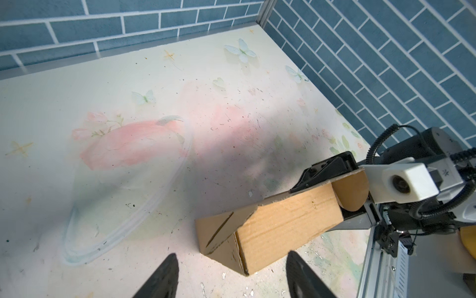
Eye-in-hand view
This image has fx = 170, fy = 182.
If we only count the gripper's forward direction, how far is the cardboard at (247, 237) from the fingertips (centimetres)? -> About 4.6 cm
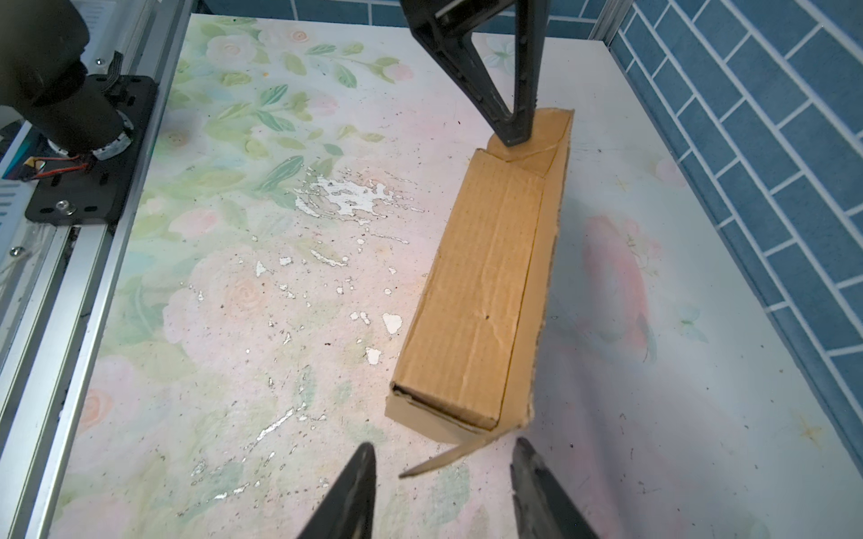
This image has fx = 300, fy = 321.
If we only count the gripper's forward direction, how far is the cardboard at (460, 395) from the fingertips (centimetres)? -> About 3.4 cm
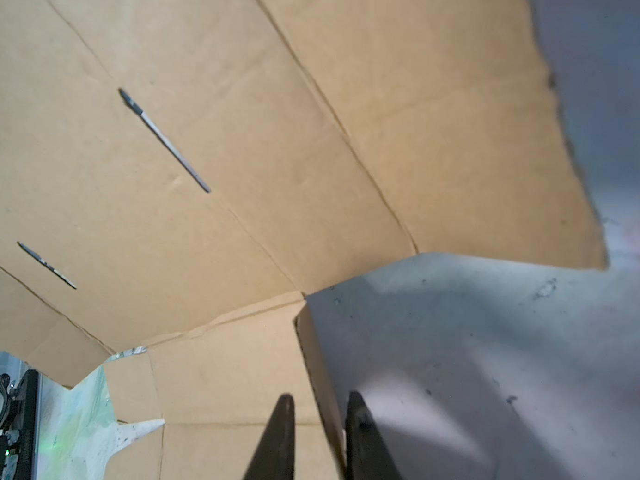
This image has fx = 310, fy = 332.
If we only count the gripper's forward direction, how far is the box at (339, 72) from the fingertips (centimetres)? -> About 1.4 cm
